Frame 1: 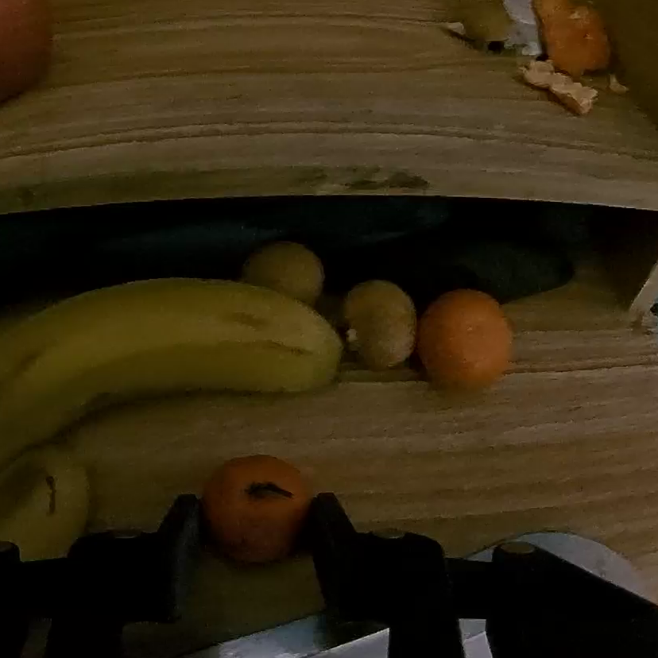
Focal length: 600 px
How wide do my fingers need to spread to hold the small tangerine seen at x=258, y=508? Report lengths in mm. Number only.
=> 25
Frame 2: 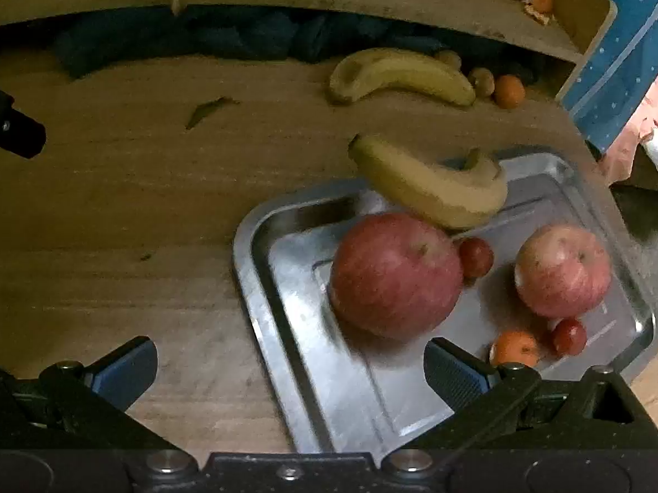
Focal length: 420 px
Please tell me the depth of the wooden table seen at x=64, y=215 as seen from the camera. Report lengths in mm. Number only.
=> 244
